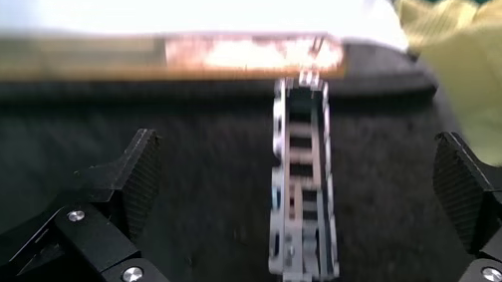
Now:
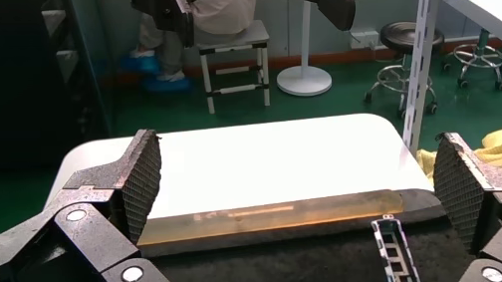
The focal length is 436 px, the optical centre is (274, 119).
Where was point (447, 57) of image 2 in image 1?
out of view
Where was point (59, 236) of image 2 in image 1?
on the gripper
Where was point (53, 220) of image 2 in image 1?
on the gripper
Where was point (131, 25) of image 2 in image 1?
out of view
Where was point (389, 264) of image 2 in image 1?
[286, 166]
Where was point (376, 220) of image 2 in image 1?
[284, 82]
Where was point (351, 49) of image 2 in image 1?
out of view
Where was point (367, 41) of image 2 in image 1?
out of view
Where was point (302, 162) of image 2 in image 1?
out of view
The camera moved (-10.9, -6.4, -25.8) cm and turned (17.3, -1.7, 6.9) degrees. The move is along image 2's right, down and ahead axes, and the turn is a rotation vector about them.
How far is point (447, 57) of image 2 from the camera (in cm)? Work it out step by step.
Same point in image 1: out of view, so can't triangulate
Estimated depth ≈ 280.2 cm
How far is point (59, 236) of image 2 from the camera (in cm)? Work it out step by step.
Same point in image 1: it moves with the camera, so can't triangulate
Estimated depth ≈ 9.8 cm
